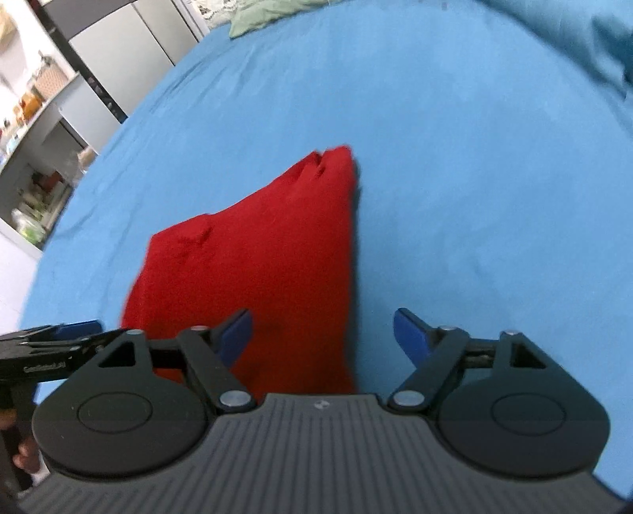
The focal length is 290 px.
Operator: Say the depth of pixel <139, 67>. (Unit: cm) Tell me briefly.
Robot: The distance from the camera to pixel <139, 67> is 100.9 centimetres.
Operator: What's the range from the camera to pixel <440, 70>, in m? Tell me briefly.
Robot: The z-distance from the camera to pixel <440, 70> is 0.352 metres.
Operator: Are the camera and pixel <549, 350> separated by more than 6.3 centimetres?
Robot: yes
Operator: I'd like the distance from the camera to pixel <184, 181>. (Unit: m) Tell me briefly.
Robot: Looking through the camera, pixel <184, 181> is about 0.407 metres away.
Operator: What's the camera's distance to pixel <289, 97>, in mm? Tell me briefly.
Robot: Measured from the camera, pixel <289, 97> is 448 millimetres away.
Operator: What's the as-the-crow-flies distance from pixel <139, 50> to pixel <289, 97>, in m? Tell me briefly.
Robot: Pixel <289, 97> lies at a distance from pixel <139, 50> of about 1.254 metres.
